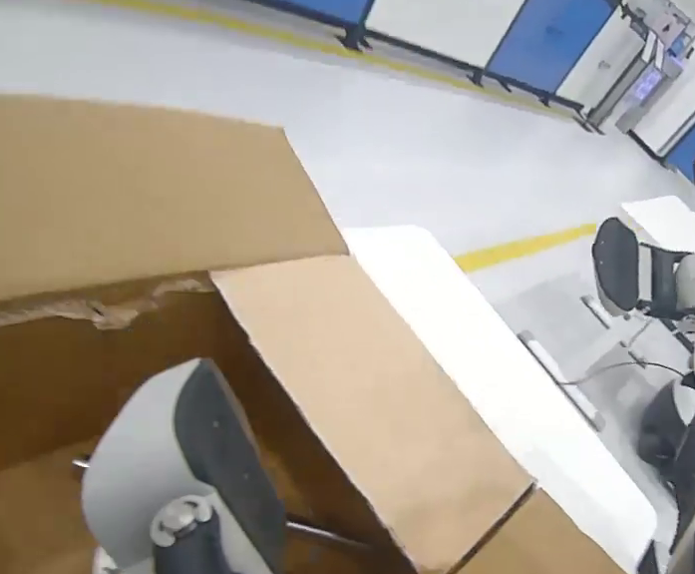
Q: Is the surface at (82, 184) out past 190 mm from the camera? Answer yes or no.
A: Yes.
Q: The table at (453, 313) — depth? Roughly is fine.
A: 705 mm.
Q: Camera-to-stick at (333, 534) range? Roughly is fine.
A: 373 mm.
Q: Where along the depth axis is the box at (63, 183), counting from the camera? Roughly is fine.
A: 310 mm.
